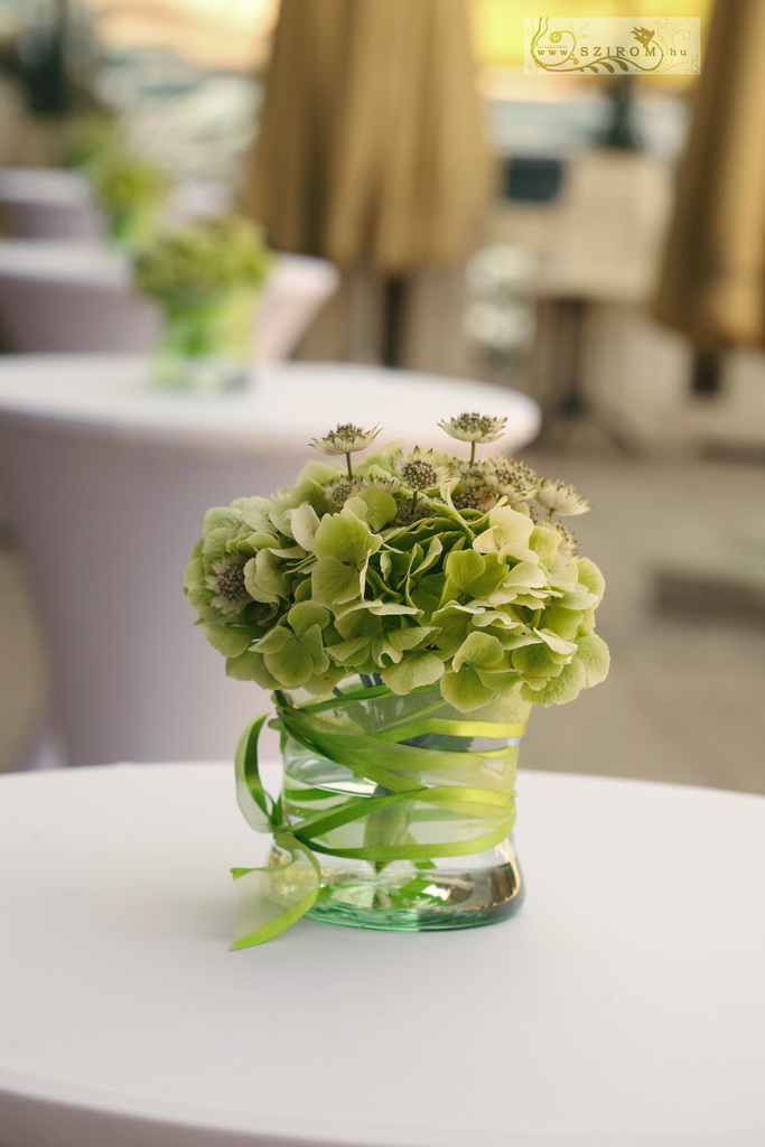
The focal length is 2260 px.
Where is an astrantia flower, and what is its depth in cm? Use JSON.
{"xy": [345, 439], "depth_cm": 101.1}
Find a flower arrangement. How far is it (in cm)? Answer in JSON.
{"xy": [395, 670], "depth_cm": 99.6}
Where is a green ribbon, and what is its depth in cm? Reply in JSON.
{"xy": [381, 813], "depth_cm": 102.5}
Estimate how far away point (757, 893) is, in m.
1.09
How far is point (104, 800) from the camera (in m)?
1.16
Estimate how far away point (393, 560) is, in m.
1.01
